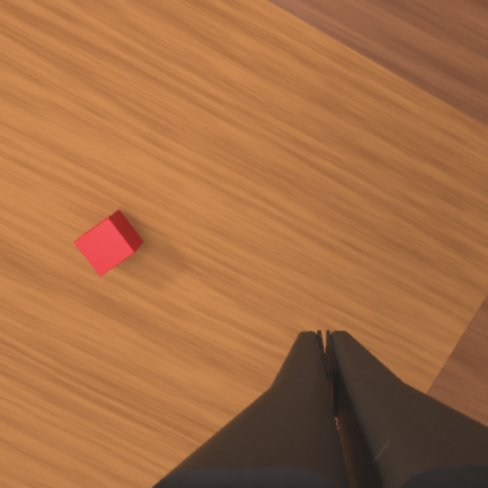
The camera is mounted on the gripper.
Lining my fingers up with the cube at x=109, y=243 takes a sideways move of 0.099 m to the left.
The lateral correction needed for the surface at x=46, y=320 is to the left.
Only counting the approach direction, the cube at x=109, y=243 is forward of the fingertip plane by 0.195 m.
